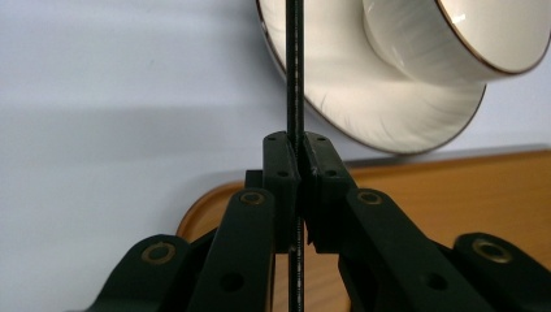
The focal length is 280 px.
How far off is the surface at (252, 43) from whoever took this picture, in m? 0.17 meters
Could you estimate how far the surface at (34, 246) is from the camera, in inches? 5 inches
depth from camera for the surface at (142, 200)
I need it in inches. 5 inches
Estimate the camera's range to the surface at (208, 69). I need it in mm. 159 millimeters
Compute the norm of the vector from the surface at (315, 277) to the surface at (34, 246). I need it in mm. 138 millimeters
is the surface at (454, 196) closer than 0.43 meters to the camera Yes
